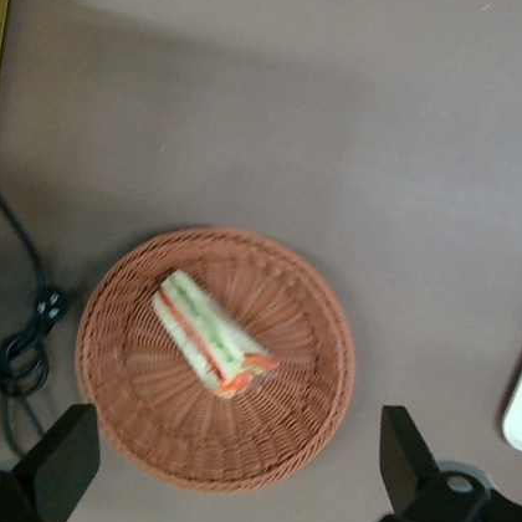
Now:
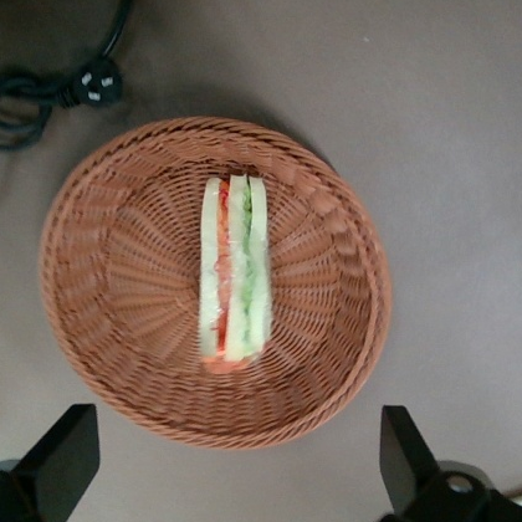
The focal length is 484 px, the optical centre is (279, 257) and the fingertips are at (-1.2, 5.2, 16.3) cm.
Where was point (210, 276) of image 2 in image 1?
[187, 345]
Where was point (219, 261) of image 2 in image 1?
[187, 334]
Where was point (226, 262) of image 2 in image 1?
[191, 331]
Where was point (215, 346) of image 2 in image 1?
[216, 379]
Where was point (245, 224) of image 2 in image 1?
[186, 301]
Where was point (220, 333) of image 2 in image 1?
[215, 370]
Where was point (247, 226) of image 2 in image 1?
[188, 301]
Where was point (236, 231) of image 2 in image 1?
[185, 309]
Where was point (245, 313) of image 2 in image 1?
[220, 347]
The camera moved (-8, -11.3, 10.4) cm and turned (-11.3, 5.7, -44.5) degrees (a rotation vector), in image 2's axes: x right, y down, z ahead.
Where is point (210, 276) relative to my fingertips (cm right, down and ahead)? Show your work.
Same point in image 1: (187, 345)
Lens distortion: small
Corrected for the turn = (187, 345) rotated by (11.3, -5.7, 44.5) degrees = (140, 149)
Shift in y = 149 - 276 = -127 px
Pixels from centre = 149 - 257 = -108 px
Depth = (focal length * move down - pixels from centre * move ahead) / shift = (484 * (-11.3) - (-108) * 10.4) / (-127) = (-5469.2 - (-1123.2)) / (-127) = -4346 / (-127) = 34.2 cm
Right of the camera = (x - centre x) * depth / focal length = (210 - 279) * 34.2 / 484 = -4.9 cm
Down from the camera = (y - centre y) * depth / focal length = (276 - 257) * 34.2 / 484 = 1.3 cm
From the fingertips = (right, down, depth) - fingertips = (-4.9, 1.3, 34.2) - (-1.2, 5.2, 16.3) = (-3.7, -3.9, 17.9) cm
Would the fingertips close on that exact spot? no
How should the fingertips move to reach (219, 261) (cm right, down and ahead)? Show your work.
Same point in image 1: (187, 334)
Lens distortion: small
Corrected for the turn = (187, 334) rotated by (11.3, -5.7, 44.5) degrees = (147, 141)
Shift in y = 141 - 261 = -120 px
Pixels from centre = 141 - 257 = -116 px
Depth = (focal length * move down - pixels from centre * move ahead) / shift = (484 * (-11.3) - (-116) * 10.4) / (-120) = (-5469.2 - (-1206.4)) / (-120) = -4262.8 / (-120) = 35.5 cm
Right of the camera = (x - centre x) * depth / focal length = (219 - 279) * 35.5 / 484 = -4.4 cm
Down from the camera = (y - centre y) * depth / focal length = (261 - 257) * 35.5 / 484 = 0.3 cm
From the fingertips = (right, down, depth) - fingertips = (-4.4, 0.3, 35.5) - (-1.2, 5.2, 16.3) = (-3.2, -4.9, 19.2) cm
Would the fingertips close on that exact spot? no
